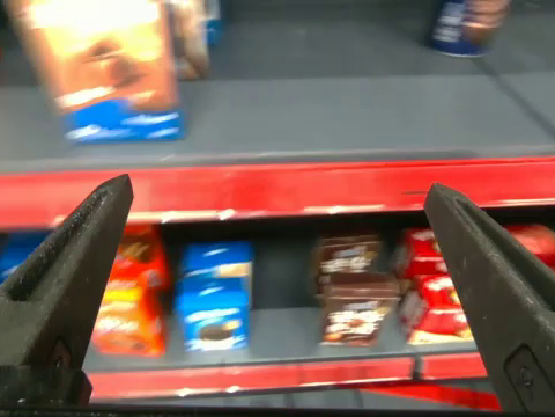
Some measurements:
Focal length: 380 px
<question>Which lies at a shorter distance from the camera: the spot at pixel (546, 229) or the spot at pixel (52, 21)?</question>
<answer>spot at pixel (52, 21)</answer>
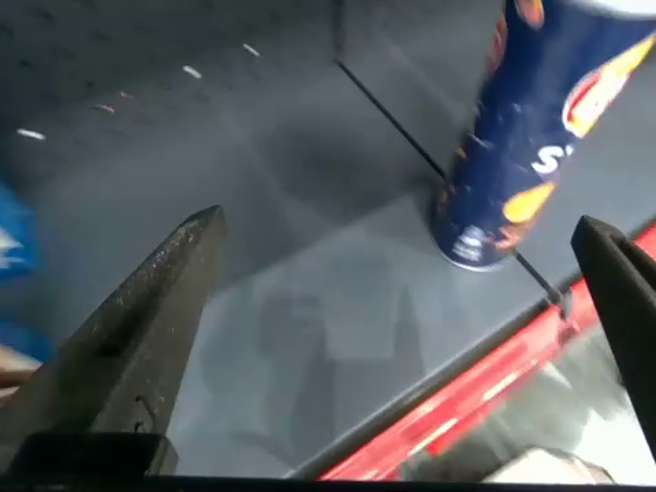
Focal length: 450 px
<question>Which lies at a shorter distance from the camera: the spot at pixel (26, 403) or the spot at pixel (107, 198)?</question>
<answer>spot at pixel (26, 403)</answer>
